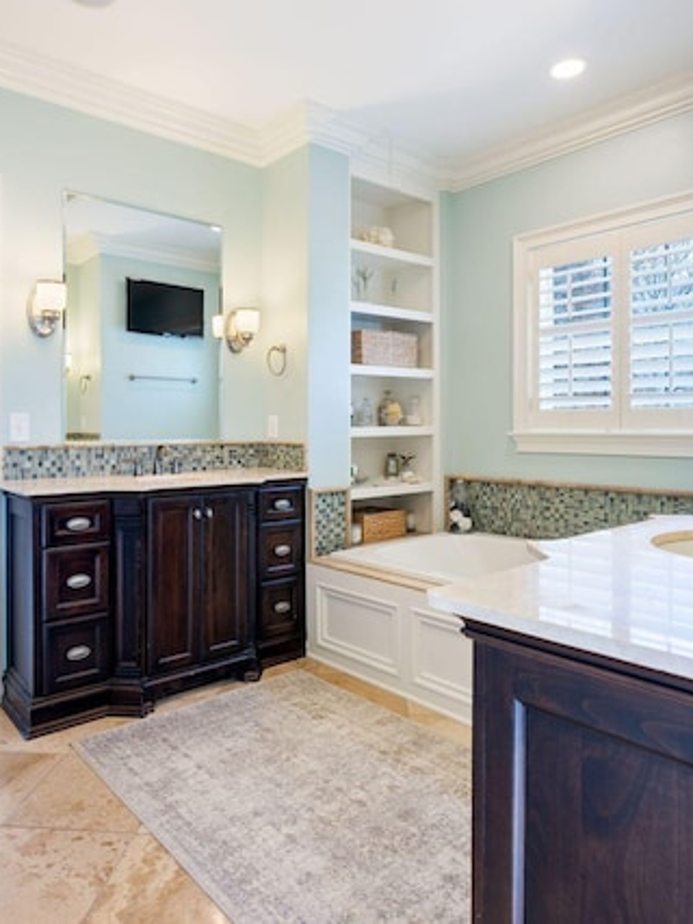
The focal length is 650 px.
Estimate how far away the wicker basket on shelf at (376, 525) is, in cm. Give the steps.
Endpoints: (352, 524), (407, 524)
Physical span ≈ 32.7 cm
Span in the image = 407 - 352 = 55 px
Distance from the camera = focal length * physical span / span in the image = 650 * 32.7 / 55 = 386.5 cm
